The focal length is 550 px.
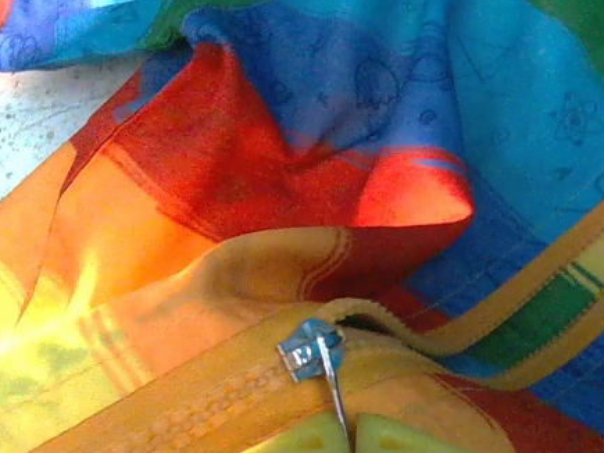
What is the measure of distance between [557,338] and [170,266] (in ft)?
0.451

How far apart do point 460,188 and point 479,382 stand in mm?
66

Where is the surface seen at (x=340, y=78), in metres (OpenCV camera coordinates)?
(0.016, -0.058, 0.215)

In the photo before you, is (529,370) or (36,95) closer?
(529,370)

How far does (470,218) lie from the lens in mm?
177

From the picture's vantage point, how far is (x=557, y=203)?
18.8cm

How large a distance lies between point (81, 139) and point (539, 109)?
7.40 inches

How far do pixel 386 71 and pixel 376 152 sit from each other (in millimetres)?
33

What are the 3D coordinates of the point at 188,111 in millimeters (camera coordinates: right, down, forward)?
(-40, -41, 199)

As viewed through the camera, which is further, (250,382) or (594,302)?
(594,302)

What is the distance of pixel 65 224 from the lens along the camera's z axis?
204 millimetres

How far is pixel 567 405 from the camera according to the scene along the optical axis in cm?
17.3

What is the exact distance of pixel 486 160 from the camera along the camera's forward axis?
0.647 feet

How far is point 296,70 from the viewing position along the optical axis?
21.6 centimetres

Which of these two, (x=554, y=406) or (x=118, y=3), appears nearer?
(x=554, y=406)

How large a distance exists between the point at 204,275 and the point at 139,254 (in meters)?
0.084

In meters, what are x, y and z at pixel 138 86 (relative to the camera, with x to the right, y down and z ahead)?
(-0.065, -0.056, 0.224)

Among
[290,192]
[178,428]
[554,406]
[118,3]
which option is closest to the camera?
[178,428]

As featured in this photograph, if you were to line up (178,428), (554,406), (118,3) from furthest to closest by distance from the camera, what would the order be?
(118,3), (554,406), (178,428)

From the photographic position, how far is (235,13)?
0.705 ft

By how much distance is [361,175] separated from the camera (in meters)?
0.209

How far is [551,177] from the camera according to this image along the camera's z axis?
19.0cm

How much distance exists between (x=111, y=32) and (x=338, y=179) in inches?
4.70
